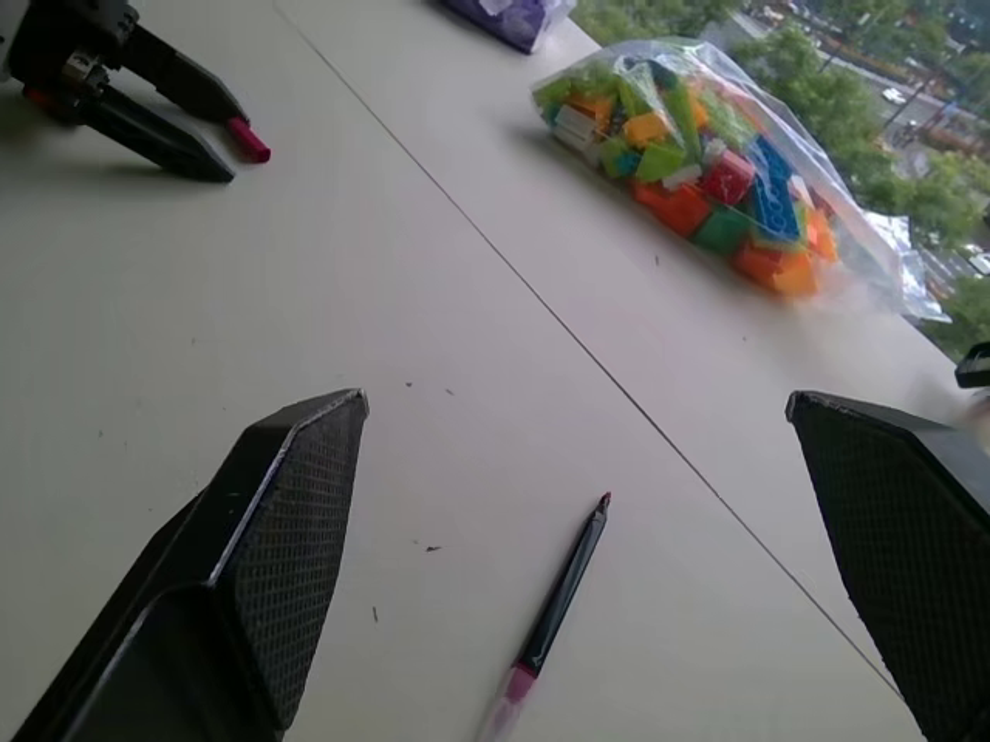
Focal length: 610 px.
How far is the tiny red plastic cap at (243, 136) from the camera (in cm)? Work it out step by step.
True span ≈ 3.4 cm
Edges: (229, 119), (266, 161)
Apparent span = √((266 − 229)² + (161 − 119)²) = 56 px
Distance from the camera = focal length × true span ÷ apparent span = 610 × 3.4 ÷ 56 = 37.0 cm
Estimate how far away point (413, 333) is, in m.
0.323
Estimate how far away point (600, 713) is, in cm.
23.4
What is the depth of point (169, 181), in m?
0.318
